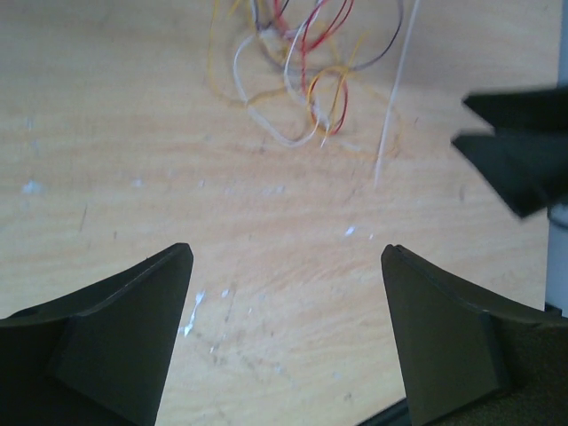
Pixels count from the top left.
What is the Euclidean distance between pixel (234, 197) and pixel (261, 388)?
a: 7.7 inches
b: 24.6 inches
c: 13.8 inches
a
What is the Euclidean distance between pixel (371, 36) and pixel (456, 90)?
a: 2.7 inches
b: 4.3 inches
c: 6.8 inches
c
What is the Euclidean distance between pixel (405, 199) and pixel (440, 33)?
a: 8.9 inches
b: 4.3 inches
a
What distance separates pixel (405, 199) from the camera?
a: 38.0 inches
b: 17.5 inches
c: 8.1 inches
b
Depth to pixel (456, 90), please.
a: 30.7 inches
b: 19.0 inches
b
